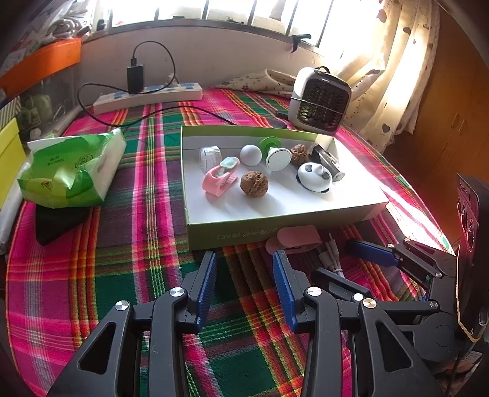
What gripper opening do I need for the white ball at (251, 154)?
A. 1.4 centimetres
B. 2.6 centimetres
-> B. 2.6 centimetres
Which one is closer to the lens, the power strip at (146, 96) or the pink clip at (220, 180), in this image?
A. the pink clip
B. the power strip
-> A. the pink clip
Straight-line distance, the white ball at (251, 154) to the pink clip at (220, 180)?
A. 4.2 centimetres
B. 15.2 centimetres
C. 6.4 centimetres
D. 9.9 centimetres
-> C. 6.4 centimetres
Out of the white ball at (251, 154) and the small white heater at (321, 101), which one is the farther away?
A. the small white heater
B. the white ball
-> A. the small white heater
